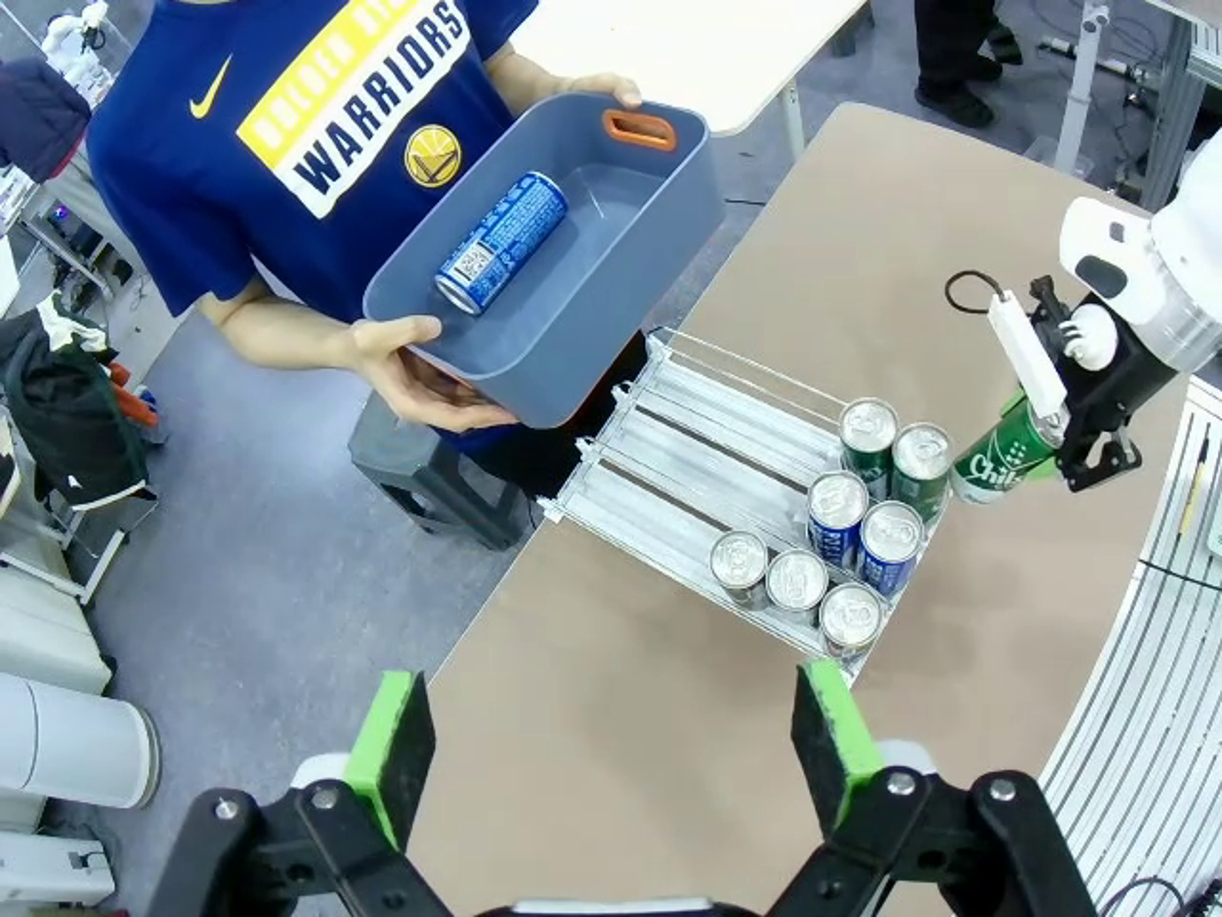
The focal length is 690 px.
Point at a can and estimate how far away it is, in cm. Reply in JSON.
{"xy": [531, 209], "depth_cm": 57.6}
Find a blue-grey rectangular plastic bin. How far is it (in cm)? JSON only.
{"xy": [634, 172], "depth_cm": 62.1}
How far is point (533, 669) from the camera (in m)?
0.712
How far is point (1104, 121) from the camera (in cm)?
177.7
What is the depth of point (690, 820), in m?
0.605
